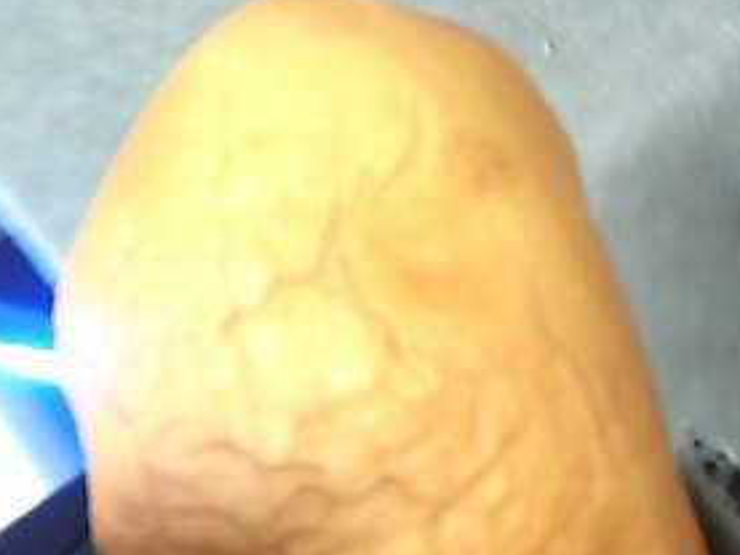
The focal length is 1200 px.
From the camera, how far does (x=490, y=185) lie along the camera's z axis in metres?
0.10

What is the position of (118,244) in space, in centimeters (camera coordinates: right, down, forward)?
(-2.0, -0.3, 9.9)

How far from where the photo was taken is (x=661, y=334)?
0.760ft

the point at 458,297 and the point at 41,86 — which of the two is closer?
the point at 458,297

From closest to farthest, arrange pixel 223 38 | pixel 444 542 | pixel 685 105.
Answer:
pixel 444 542, pixel 223 38, pixel 685 105

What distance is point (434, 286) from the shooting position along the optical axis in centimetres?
9.3

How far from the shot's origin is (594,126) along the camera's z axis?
0.23 m

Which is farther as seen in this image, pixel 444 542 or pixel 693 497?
pixel 693 497

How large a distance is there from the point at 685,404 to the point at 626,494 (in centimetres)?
14.5

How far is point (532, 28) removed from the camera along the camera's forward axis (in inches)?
9.34

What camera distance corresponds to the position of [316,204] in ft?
0.31

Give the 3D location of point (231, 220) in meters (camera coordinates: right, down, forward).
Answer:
(-0.011, -0.005, 0.095)

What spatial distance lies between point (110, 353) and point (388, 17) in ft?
0.13

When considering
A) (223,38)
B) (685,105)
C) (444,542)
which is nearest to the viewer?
(444,542)

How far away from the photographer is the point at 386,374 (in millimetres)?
89

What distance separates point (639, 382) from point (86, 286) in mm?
46

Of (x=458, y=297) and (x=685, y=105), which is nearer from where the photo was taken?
(x=458, y=297)

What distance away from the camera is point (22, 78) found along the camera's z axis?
9.93 inches

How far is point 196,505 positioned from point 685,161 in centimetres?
16.4

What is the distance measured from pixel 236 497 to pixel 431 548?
1.5 cm

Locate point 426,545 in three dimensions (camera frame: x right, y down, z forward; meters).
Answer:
(0.004, 0.019, 0.086)

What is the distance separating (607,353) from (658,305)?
13.9 cm

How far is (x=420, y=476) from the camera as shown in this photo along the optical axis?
87 mm
